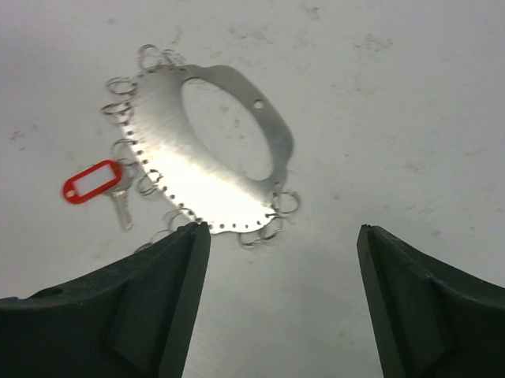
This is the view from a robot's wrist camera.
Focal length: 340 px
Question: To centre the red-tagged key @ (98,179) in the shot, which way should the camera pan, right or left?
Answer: left

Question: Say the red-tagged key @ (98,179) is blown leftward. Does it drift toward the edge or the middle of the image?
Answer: the edge

